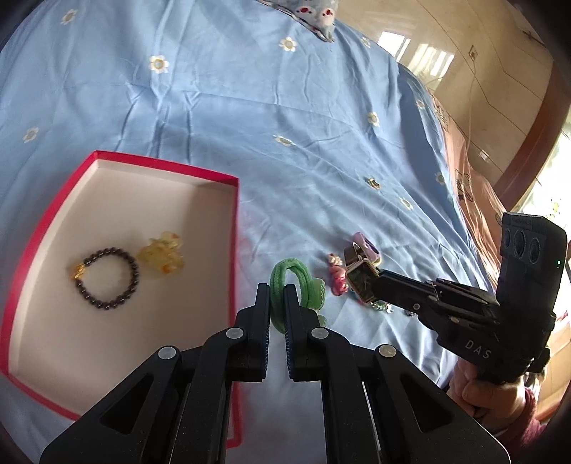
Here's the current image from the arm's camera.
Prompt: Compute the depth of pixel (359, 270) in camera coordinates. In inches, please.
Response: around 6.6 in

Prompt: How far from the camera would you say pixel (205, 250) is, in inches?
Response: around 8.6 in

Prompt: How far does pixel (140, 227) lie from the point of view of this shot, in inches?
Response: around 8.1 in

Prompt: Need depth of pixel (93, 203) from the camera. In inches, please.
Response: around 7.5 in

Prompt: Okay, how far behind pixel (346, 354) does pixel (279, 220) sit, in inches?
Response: around 8.9 in

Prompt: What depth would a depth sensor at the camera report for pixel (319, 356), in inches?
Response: around 2.8 in

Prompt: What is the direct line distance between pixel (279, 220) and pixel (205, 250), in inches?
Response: around 4.4 in

